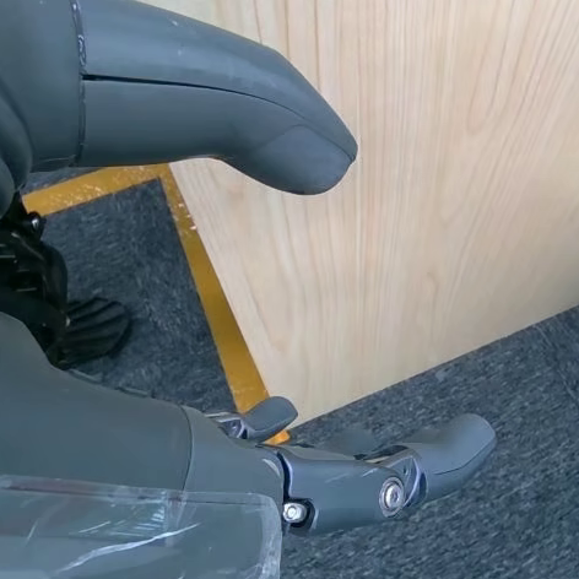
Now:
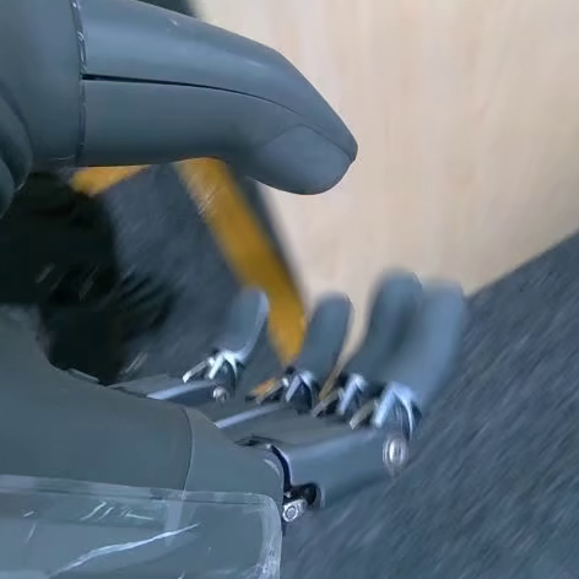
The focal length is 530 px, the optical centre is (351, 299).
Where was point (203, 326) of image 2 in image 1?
[163, 359]
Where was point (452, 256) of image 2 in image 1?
[413, 335]
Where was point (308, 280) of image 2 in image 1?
[259, 350]
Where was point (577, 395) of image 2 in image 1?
[521, 487]
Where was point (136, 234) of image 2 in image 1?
[110, 254]
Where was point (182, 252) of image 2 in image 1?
[152, 279]
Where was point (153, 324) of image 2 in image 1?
[111, 350]
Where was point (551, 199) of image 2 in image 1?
[519, 291]
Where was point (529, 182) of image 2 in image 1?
[497, 276]
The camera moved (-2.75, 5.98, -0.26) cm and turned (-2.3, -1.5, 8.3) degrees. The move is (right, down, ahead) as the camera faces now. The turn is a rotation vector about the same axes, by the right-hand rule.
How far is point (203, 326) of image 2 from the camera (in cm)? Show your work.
Same point in image 1: (163, 359)
Lens distortion: small
Without the rotation = (163, 359) rotated by (2.3, 1.5, -8.3) degrees = (188, 362)
Shift in y = 362 - 326 = 36 px
Pixels from centre = 362 - 299 = 63 px
Depth = (focal length * move down - pixels from centre * move ahead) / shift = (530 * 5.98 - 63 * (-0.26)) / 36 = (3169.4 - (-16.38)) / 36 = 3185.78 / 36 = 88.5 cm
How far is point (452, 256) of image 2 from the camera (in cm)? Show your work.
Same point in image 1: (413, 335)
Lens distortion: small
Without the rotation = (413, 335) rotated by (2.3, 1.5, -8.3) degrees = (430, 303)
Shift in y = 303 - 256 = 47 px
Pixels from centre = 303 - 299 = 4 px
Depth = (focal length * move down - pixels from centre * move ahead) / shift = (530 * 5.98 - 4 * (-0.26)) / 47 = (3169.4 - (-1.04)) / 47 = 3170.44 / 47 = 67.5 cm
